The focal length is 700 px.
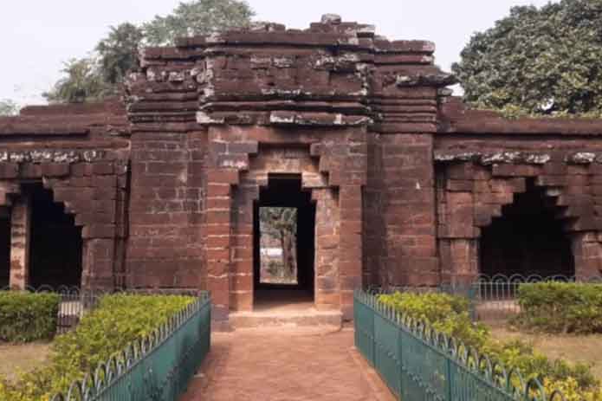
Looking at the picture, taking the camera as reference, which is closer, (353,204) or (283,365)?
(283,365)

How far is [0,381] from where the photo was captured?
4.89m

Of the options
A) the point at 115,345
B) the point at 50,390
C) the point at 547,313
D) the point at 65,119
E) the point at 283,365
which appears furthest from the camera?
the point at 65,119

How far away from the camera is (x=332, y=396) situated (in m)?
7.40

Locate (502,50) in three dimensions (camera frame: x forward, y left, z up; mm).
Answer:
(28808, -8299, 6173)

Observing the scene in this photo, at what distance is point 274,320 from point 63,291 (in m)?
6.39

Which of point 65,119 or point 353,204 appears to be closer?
point 353,204

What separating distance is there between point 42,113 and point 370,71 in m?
7.77

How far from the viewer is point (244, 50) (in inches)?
487

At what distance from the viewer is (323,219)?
12.5m

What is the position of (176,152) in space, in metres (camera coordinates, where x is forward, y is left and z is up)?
(12.78, 2.31, 0.88)

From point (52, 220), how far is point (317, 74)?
8.21 metres

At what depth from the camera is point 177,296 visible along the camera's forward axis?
33.6 feet

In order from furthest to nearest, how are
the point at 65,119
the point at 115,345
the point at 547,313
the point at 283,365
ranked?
the point at 65,119 > the point at 547,313 > the point at 283,365 > the point at 115,345

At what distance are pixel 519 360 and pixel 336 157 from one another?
6.84 m

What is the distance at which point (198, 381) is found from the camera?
7.99m

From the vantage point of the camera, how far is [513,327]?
1235 cm

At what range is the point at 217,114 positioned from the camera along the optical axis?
1209 centimetres

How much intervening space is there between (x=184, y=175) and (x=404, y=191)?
4119mm

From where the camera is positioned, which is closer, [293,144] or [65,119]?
[293,144]

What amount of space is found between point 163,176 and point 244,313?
294 centimetres

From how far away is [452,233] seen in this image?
44.4ft

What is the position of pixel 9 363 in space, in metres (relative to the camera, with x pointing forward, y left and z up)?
(9.77, 4.14, -2.31)
